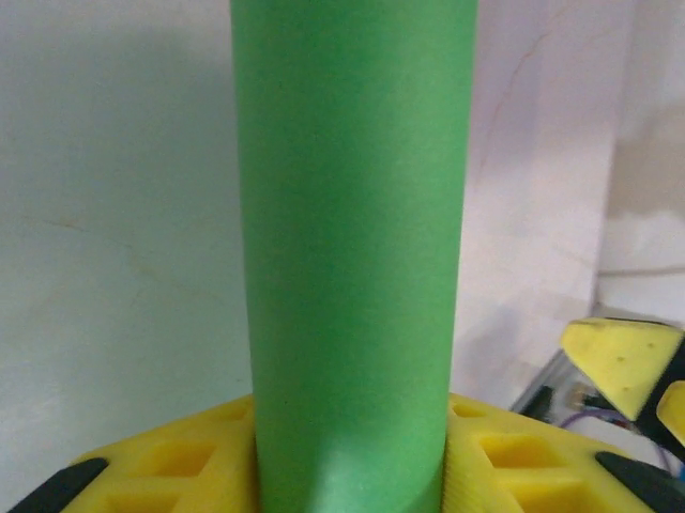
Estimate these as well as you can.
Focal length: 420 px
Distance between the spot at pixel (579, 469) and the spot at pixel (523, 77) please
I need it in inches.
~10.9 inches.
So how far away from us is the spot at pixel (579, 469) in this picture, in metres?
~0.059 metres.
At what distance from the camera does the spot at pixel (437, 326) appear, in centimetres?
~6.1 centimetres.
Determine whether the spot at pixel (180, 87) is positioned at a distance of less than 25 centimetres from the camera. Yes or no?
Yes.
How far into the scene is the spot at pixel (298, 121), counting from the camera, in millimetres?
~51 millimetres.
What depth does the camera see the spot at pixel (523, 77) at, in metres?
~0.275 metres.
